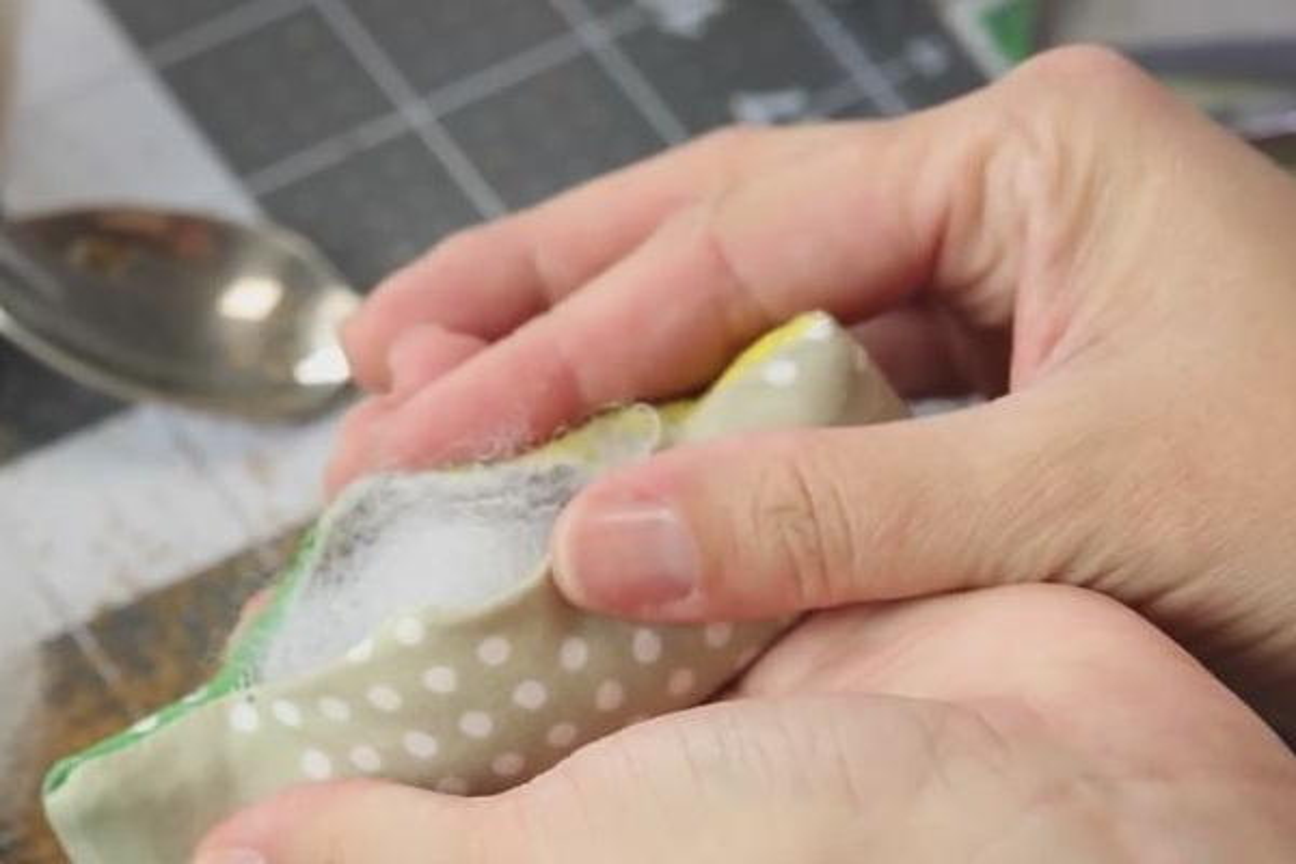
- From this vantage point, how far off is the white stuffing (centimeters)?
- 35.5 centimetres
